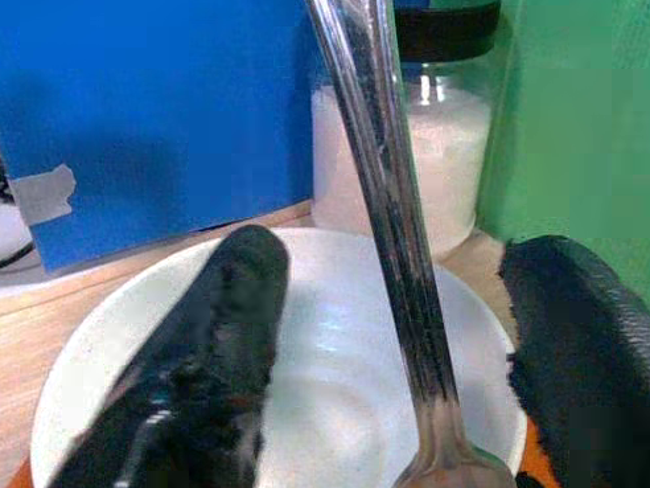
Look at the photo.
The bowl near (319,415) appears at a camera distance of 8.7 inches.
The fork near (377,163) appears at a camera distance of 3.1 inches.
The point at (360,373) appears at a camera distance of 8.8 inches.
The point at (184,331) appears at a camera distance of 2.9 inches.
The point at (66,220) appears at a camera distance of 12.7 inches.
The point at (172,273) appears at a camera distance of 9.0 inches.
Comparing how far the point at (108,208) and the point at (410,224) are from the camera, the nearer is the point at (410,224).
